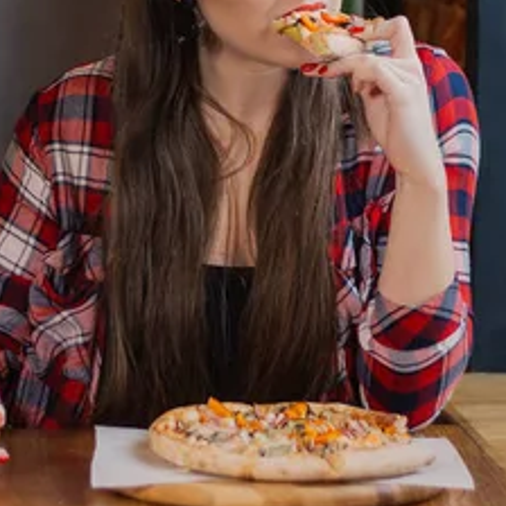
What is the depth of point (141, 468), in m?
1.984
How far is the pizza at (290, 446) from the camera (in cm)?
196.1
